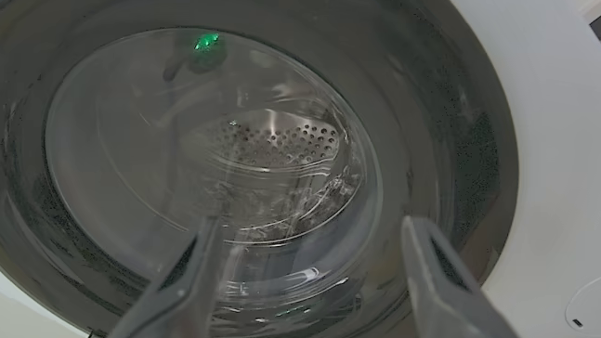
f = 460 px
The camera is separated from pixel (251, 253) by 0.520 meters.
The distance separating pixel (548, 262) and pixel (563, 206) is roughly 0.073 meters.
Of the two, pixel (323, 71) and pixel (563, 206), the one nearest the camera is pixel (323, 71).
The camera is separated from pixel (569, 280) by 0.471 meters.
